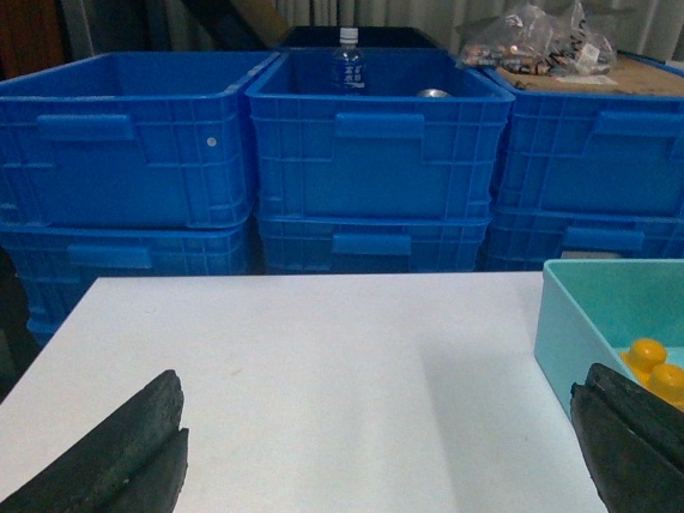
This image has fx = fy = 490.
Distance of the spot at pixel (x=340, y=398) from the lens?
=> approximately 42.7 cm
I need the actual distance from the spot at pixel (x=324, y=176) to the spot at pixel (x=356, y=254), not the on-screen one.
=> approximately 11.6 cm
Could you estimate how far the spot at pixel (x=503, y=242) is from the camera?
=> approximately 69.9 cm
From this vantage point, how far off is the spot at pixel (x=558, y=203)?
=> approximately 66.5 cm
